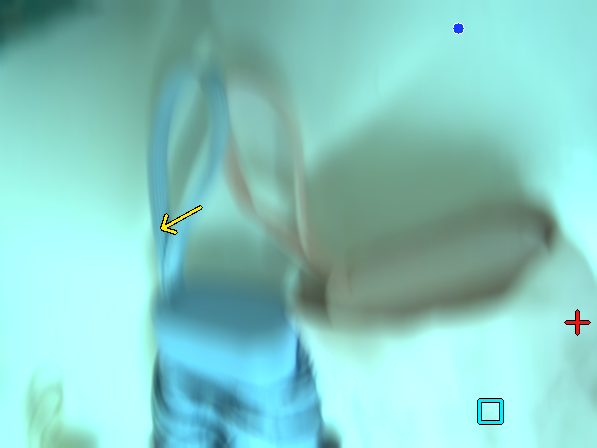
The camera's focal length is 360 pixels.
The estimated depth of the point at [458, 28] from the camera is 9.5 cm.
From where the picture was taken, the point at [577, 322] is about 8.4 cm away.
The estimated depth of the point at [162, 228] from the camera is 12.3 cm.
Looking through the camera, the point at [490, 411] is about 8.2 cm away.
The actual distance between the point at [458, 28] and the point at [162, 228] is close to 9.8 cm.
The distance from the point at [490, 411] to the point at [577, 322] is 2.4 cm.
